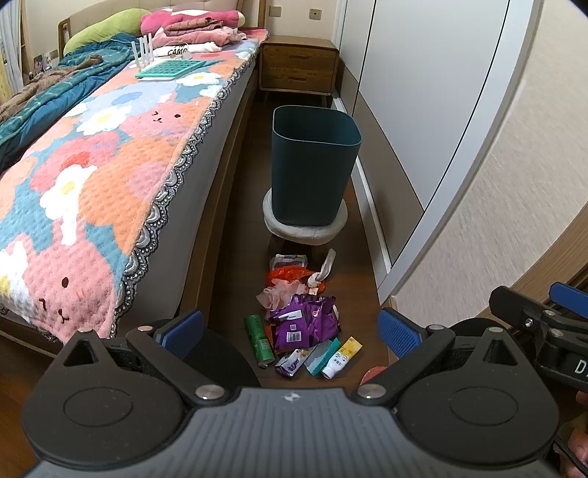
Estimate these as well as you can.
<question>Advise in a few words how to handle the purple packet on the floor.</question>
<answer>Pinch it gently by an edge.</answer>
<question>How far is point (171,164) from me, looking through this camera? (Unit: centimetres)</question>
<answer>About 48.5 centimeters from the camera.</answer>
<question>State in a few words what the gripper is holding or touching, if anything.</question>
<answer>Nothing; it's empty.</answer>
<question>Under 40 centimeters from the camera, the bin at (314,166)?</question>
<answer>no</answer>
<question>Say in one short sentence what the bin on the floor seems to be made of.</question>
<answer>The bin seems to be made of dark plastic.</answer>
